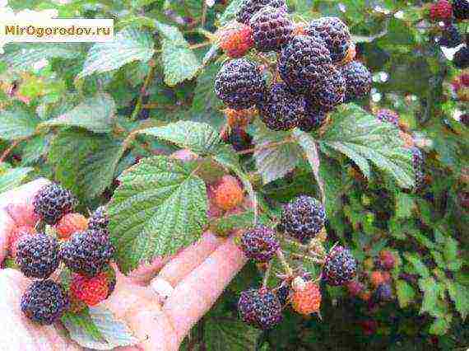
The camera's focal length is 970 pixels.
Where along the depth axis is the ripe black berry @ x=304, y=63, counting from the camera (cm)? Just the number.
41.3
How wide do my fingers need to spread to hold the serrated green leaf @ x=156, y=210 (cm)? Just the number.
5.6
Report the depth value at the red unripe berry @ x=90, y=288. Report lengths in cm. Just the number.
44.7
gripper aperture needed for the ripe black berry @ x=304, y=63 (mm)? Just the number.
22
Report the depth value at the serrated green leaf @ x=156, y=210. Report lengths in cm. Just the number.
44.2
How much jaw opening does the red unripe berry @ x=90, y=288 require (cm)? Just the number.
1.8
